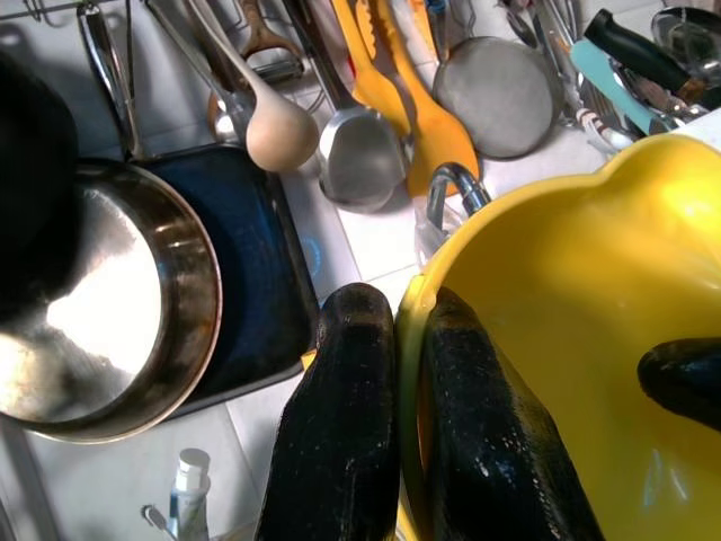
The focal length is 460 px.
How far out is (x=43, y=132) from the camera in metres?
0.385

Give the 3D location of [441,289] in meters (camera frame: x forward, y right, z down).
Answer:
(0.094, 0.017, 0.004)

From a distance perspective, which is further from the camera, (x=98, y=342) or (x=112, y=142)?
(x=112, y=142)

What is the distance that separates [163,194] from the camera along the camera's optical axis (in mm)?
429

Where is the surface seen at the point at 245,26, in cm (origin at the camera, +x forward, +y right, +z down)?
(50.6, -13.1, -27.2)

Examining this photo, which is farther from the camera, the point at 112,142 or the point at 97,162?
the point at 112,142

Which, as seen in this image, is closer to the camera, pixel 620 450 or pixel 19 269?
pixel 620 450

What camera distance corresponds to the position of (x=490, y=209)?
0.338ft

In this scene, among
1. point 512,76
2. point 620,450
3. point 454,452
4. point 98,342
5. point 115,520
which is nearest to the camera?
point 454,452

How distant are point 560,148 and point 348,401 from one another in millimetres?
625

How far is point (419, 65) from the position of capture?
0.559m

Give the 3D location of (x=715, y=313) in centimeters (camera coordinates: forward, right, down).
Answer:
(13.8, 11.0, 1.4)

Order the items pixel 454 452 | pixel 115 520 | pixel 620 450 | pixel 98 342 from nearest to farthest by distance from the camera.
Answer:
pixel 454 452, pixel 620 450, pixel 98 342, pixel 115 520

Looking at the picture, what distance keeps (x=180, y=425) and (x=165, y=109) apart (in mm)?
345

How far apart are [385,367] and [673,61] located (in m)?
0.435

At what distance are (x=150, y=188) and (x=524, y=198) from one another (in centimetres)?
40.0

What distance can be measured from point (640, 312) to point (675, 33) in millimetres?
332

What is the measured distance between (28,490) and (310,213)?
0.403 metres

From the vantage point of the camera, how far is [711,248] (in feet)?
0.452

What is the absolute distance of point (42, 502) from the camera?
0.451 m

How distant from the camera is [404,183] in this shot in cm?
55.0

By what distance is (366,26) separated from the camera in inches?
20.20

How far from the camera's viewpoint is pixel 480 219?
0.332 feet
